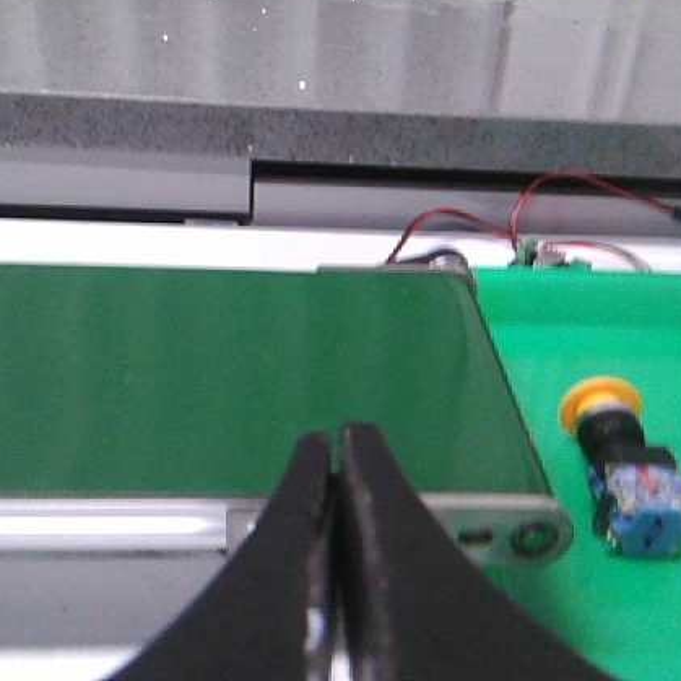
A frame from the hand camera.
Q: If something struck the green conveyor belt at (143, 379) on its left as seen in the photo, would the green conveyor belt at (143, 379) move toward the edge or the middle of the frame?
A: the middle
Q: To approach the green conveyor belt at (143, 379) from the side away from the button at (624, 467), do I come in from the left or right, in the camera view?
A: left
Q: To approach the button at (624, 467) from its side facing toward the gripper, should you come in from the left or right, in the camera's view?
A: left
